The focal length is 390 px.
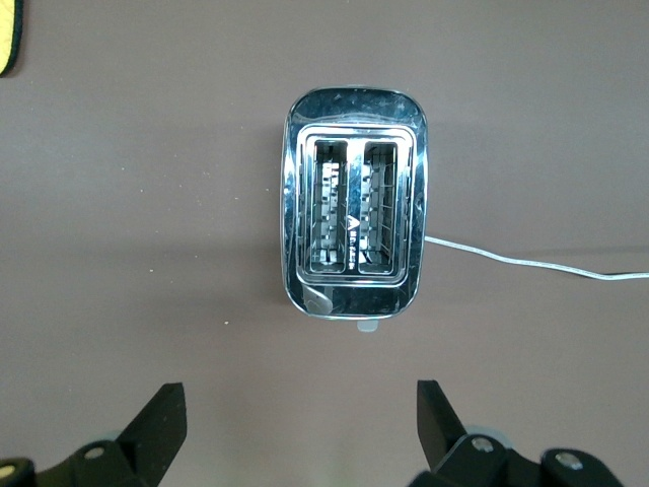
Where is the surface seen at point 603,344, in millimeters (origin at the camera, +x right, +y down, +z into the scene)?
(450, 161, 631)

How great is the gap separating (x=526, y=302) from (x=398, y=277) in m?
0.31

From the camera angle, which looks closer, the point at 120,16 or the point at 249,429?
the point at 120,16

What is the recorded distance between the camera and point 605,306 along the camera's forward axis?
2.041 feet

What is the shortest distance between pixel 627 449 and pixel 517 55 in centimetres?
67.0

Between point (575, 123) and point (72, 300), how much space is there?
32.36 inches

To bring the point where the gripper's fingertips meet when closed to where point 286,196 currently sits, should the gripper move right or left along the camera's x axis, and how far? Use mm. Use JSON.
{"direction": "left", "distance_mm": 32}

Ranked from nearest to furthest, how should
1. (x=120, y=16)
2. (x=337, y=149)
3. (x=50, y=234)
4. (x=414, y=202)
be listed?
1. (x=414, y=202)
2. (x=337, y=149)
3. (x=120, y=16)
4. (x=50, y=234)

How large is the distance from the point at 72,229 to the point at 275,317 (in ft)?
1.12

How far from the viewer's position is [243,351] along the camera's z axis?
631mm

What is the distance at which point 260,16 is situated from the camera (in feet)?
1.84

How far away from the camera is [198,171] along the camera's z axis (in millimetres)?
591

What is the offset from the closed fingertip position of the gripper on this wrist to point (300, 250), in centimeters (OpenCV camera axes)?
(-1.7, -5.4, 26.0)

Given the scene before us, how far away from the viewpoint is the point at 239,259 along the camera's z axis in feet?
2.00

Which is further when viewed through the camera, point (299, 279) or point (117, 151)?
point (117, 151)

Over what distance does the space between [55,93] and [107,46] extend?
0.347ft

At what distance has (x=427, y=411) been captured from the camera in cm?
13.6

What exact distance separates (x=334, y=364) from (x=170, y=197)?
1.203ft

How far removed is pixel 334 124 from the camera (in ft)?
1.33

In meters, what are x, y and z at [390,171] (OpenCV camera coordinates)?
(0.073, -0.083, 0.446)

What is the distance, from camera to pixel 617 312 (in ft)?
2.05

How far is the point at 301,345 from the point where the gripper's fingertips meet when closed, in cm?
47.8

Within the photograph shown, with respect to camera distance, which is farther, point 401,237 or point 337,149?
point 337,149

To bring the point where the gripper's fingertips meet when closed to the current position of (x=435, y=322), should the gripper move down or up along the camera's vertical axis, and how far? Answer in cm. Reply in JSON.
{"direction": "down", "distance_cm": 6.3}

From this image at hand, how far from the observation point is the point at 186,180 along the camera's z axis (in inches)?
23.31

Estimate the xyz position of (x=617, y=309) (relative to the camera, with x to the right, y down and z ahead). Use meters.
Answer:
(0.465, 0.104, 0.623)

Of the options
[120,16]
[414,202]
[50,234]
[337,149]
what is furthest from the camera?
[50,234]
